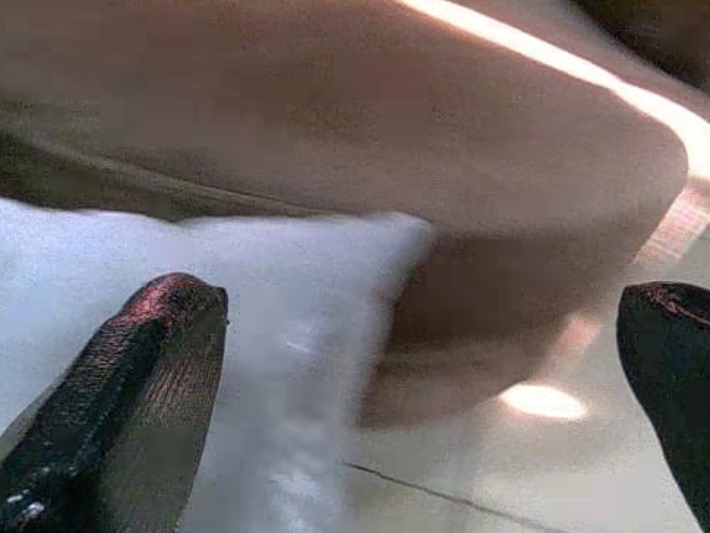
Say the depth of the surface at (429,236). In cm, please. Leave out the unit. 34.2
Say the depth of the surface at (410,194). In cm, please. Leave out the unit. 33.4
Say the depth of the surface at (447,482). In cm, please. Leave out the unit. 61.0
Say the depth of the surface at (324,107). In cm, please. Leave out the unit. 33.7
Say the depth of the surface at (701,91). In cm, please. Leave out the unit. 44.5
